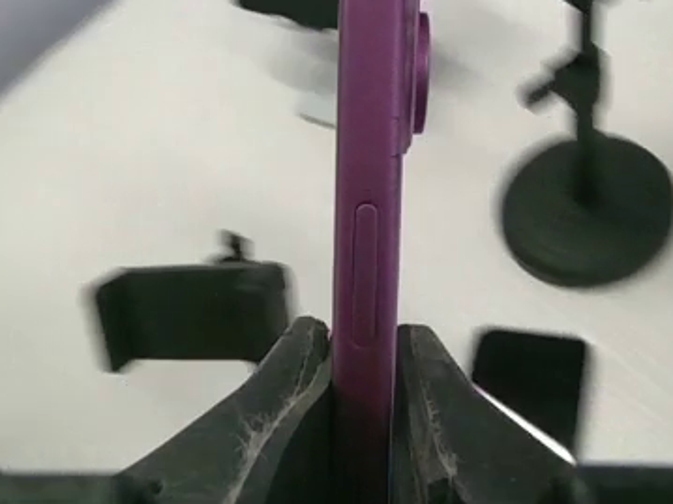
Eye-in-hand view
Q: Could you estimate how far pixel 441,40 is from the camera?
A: Around 63.1 centimetres.
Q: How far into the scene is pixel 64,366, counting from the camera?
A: Around 58.8 centimetres.
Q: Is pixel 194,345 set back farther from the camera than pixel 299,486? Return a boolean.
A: True
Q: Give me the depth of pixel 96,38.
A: It's about 77.3 centimetres away.
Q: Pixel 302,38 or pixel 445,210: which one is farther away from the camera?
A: The more distant is pixel 302,38.
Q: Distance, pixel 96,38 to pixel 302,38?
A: That's roughly 21.9 centimetres.
